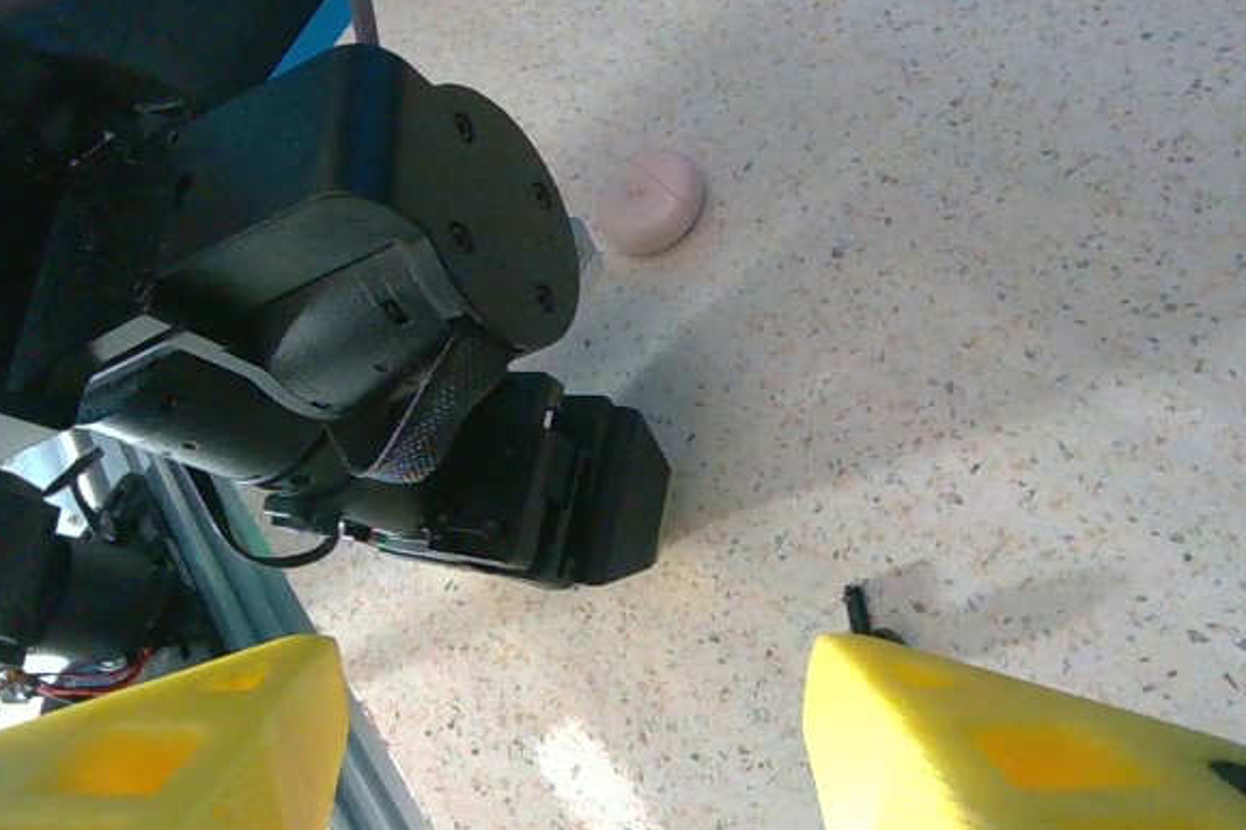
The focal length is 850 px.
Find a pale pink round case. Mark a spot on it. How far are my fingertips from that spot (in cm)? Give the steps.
Where the fingertips would meet: pixel (573, 676), depth ≈ 9.3 cm
Pale pink round case: pixel (653, 198), depth ≈ 36.6 cm
Forward = object depth - fingertip depth = 36.6 - 9.3 = 27.3 cm
Right of the fingertips ≈ 3.9 cm
Down from the fingertips ≈ -10.6 cm
Total distance = √(forward² + right² + down²) = √(27.3² + 3.9² + (-10.6)²) = 29.5 cm
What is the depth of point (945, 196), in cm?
31.3
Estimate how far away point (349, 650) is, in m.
0.393
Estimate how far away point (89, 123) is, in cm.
17.5
